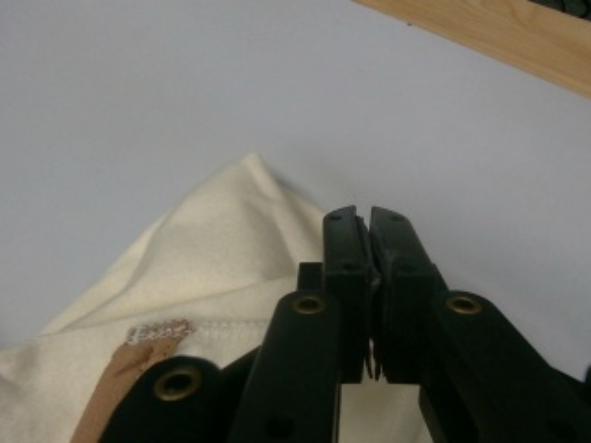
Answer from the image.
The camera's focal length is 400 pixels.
Checking: how far is the wooden strip at pixel (562, 56) from my camera right now (cm)? Format: JSON Answer: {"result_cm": 23.8}
farther from camera: pixel (268, 298) or pixel (394, 218)? Format: JSON Answer: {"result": "pixel (268, 298)"}
More than 7 cm between the camera and the cream fabric at pixel (211, 250)? Format: JSON Answer: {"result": true}
Let me know the depth of pixel (438, 335). Report lengths in cm. Format: JSON Answer: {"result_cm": 6.7}
How far is the wooden strip at pixel (562, 56) from the cream fabric at pixel (211, 250) (cm)? Format: JSON Answer: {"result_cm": 24.3}
How much distance separates the camera from pixel (375, 322) (cm)? Format: JSON Answer: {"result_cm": 8.6}
